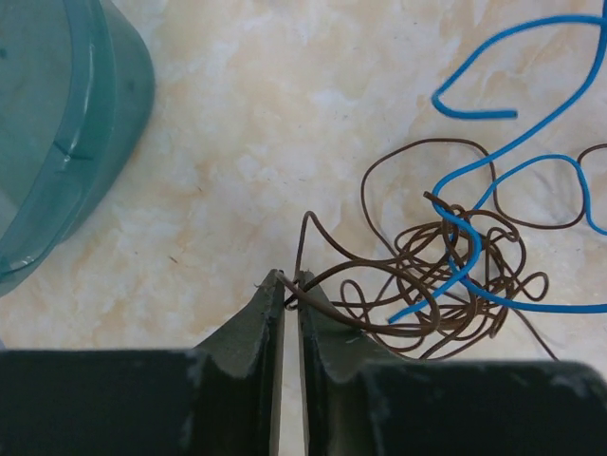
Operator: How far forward along the gripper's axis does the translucent teal plastic tub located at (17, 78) sit relative to the gripper's fingertips? No need to be exact. Answer in a sentence.
Robot: The remaining forward travel before the fingers are even with the translucent teal plastic tub is 9 in.
Operator: Relative to the gripper, how far over to the left or right is the translucent teal plastic tub? No need to be exact. Answer in a sentence.
Robot: The left/right displacement of the translucent teal plastic tub relative to the tool tip is 9 in to the left.
